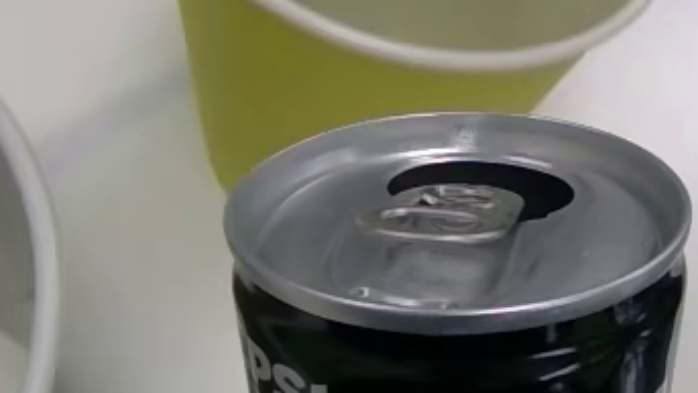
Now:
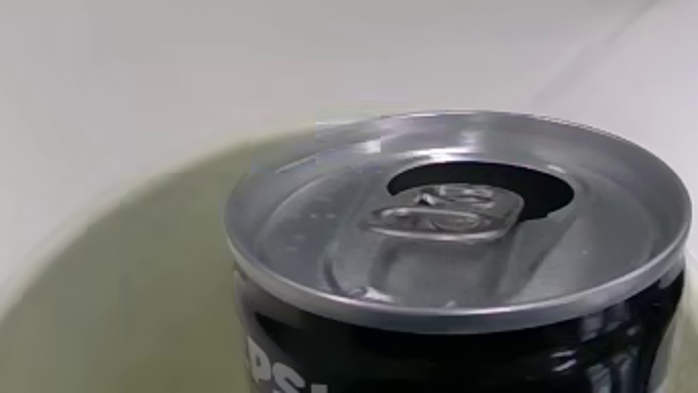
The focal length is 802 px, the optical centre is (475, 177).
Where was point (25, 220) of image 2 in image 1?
out of view
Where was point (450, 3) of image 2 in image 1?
out of view
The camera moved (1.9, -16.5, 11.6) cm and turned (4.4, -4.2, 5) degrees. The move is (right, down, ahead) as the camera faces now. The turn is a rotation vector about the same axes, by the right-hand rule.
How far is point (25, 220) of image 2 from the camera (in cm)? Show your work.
In image 1: out of view, so can't triangulate
Depth ≈ 44.1 cm
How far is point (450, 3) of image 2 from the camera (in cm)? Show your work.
In image 1: out of view, so can't triangulate
Depth ≈ 58.7 cm
